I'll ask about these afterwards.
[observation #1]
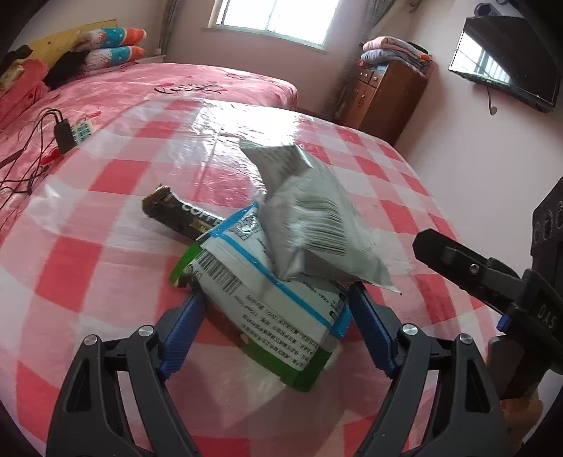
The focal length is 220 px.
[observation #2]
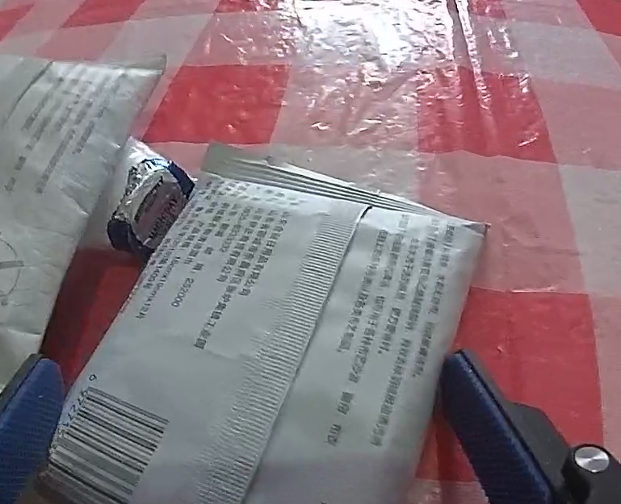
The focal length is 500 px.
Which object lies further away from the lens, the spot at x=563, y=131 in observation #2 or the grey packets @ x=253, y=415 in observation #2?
The spot at x=563, y=131 in observation #2 is farther.
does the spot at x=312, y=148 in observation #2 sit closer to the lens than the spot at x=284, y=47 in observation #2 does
yes
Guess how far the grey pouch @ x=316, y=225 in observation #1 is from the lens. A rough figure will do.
It's roughly 0.10 m from the lens.
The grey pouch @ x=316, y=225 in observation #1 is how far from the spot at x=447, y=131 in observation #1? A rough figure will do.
Roughly 1.18 m in a straight line.
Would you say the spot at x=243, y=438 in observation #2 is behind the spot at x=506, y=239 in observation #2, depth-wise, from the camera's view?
no
